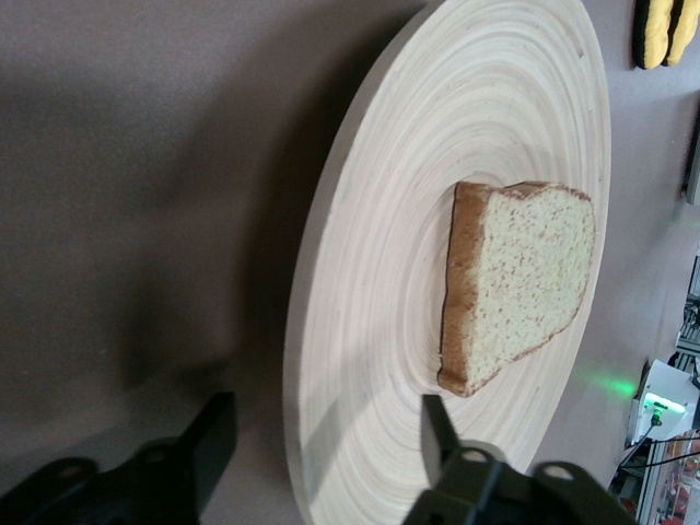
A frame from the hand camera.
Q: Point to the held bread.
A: I don't see the held bread anywhere in the frame.
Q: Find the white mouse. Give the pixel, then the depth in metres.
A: No white mouse in view, so I can't say.
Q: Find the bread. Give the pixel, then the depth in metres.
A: [520, 279], 0.253 m
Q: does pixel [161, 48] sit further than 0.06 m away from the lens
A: yes
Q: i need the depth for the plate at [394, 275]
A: 0.194 m
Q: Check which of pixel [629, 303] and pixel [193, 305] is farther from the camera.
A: pixel [629, 303]
